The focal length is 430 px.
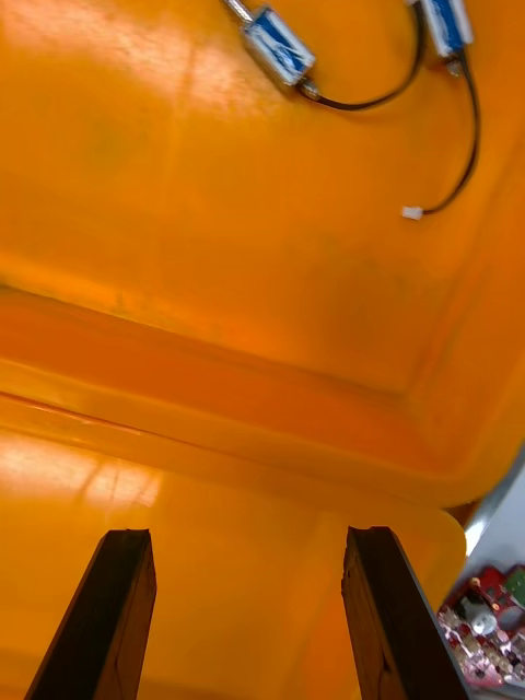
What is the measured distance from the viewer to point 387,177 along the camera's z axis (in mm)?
199

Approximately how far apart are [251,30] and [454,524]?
221 mm

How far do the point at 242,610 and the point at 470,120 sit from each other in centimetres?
31.6

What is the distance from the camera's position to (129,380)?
0.175m

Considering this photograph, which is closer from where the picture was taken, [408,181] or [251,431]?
[251,431]

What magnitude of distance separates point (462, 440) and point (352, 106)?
15.2cm

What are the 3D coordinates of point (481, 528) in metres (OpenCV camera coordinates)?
(0.138, 0.114, 0.255)

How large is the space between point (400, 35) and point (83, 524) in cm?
31.1

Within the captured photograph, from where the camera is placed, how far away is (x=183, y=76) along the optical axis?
0.188 metres

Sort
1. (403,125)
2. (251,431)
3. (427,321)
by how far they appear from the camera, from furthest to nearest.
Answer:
(427,321), (403,125), (251,431)

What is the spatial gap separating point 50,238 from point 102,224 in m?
0.027

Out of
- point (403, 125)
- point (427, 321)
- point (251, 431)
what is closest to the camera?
point (251, 431)

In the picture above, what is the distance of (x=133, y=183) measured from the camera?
0.203 m

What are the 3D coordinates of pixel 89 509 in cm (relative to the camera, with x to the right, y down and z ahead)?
(-10.1, 10.5, 26.4)

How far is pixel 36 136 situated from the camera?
0.648 ft

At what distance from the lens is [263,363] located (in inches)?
8.98

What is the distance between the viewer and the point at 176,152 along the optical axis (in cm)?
19.8

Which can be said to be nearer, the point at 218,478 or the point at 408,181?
the point at 218,478

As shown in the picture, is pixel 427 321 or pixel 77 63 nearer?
pixel 77 63

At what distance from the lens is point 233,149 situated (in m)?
0.197

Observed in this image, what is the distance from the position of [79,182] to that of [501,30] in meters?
0.197

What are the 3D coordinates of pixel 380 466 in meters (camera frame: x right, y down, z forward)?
(0.052, 0.051, 0.173)

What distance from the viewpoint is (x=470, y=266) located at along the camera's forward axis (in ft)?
0.680
